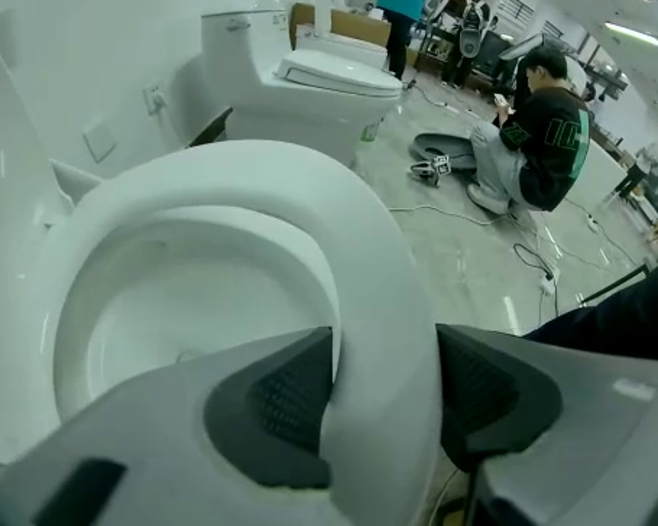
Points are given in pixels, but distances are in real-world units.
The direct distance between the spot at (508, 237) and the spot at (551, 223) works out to 54.9 cm.
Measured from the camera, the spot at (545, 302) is 68.6 cm away.
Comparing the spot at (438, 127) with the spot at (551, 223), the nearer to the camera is the spot at (551, 223).
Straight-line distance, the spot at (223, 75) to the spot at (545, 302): 154.0 cm.
